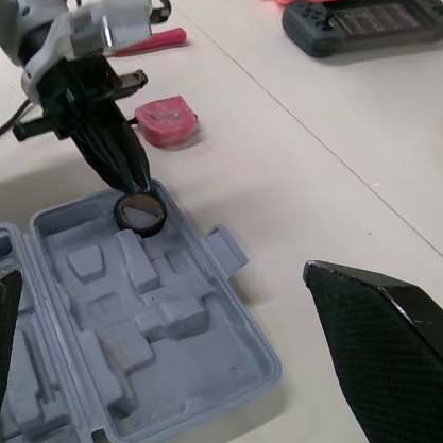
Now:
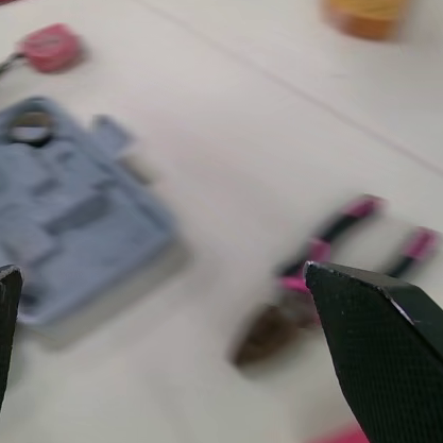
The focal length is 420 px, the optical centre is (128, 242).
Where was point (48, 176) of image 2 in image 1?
[152, 274]
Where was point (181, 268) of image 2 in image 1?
[276, 416]
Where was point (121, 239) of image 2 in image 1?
[218, 365]
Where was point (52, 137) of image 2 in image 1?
[161, 229]
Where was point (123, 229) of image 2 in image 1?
[221, 354]
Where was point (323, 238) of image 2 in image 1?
hidden
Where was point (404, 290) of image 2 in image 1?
on the gripper
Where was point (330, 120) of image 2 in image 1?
out of view
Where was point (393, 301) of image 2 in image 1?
on the gripper
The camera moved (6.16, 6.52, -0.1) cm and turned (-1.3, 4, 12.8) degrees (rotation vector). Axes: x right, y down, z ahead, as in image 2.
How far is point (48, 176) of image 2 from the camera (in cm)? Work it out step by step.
In image 1: (152, 274)
Lens distortion: small
Without the rotation = (152, 274) rotated by (1.3, -4, -12.8) degrees = (128, 262)
Shift in y = 262 − 176 = 86 px
Pixels from centre = 262 − 242 = 20 px
Depth = (focal length × move down − pixels from centre × move ahead) / shift = (420 × 6.52 − 20 × (-0.1)) / 86 = (2738.4 − (-2)) / 86 = 2740.4 / 86 = 31.9 cm
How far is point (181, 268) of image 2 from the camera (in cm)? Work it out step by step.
In image 1: (276, 416)
Lens distortion: small
Without the rotation = (276, 416) rotated by (1.3, -4, -12.8) degrees = (275, 368)
Shift in y = 368 − 268 = 100 px
Pixels from centre = 368 − 242 = 126 px
Depth = (focal length × move down − pixels from centre × move ahead) / shift = (420 × 6.52 − 126 × (-0.1)) / 100 = (2738.4 − (-12.6)) / 100 = 2751 / 100 = 27.5 cm
